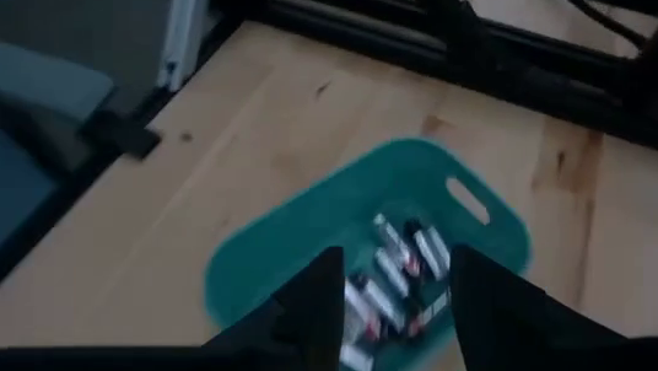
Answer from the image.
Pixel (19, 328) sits 23.5 cm from the camera.
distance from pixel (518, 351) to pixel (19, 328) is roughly 27.5 cm
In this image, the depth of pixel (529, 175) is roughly 27.7 cm.
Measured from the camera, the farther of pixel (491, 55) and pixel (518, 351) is pixel (491, 55).
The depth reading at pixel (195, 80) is 33.7 cm.
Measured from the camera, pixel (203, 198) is 27.7 cm away.
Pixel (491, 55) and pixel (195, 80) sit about 23.7 cm from each other.
